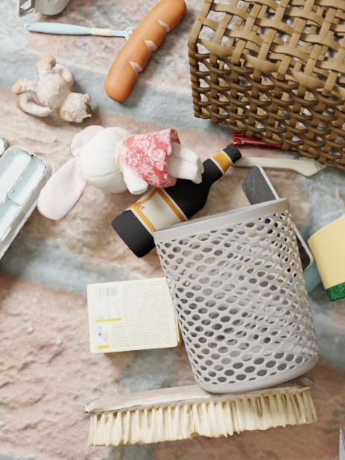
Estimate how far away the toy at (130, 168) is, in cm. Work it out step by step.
Edge pixels: (36, 204), (201, 160)
Physical span across the view ≈ 20.5 cm
Span in pixels = sqrt((201 - 36)^2 + (204 - 160)^2) = 171 px
Focal length ≈ 690 px
Depth = focal length * physical span / span in pixels = 690 * 20.5 / 171 = 82.7 cm
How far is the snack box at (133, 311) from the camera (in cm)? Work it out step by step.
Edge pixels: (88, 315), (176, 315)
Physical span across the view ≈ 10.7 cm
Span in pixels = 176 - 88 = 88 px
Depth = focal length * physical span / span in pixels = 690 * 10.7 / 88 = 83.9 cm
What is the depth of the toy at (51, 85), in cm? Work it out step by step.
Edge pixels: (37, 61), (90, 116)
Physical span across the view ≈ 10.0 cm
Span in pixels = sqrt((90 - 37)^2 + (116 - 61)^2) = 76 px
Depth = focal length * physical span / span in pixels = 690 * 10.0 / 76 = 90.8 cm
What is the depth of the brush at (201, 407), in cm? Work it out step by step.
Edge pixels: (89, 423), (312, 399)
Physical span across the view ≈ 26.0 cm
Span in pixels = sqrt((312 - 89)^2 + (423 - 399)^2) = 224 px
Depth = focal length * physical span / span in pixels = 690 * 26.0 / 224 = 80.1 cm
